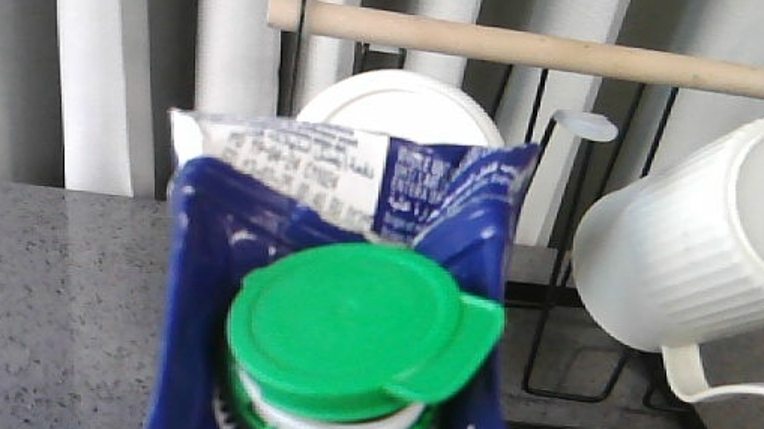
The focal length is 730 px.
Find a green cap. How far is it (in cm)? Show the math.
Position in the image: (348, 332)
Edges: (227, 332), (500, 332)
Size in the image = 500 − 227 = 273 px
Real size ≈ 3.2 cm
Distance from the camera = focal length × real size ÷ size in the image = 730 × 3.2 ÷ 273 = 8.6 cm
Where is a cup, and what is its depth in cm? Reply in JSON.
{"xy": [712, 249], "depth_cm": 26.8}
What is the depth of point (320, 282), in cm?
9.3
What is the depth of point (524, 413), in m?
0.372
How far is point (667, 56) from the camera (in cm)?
31.8
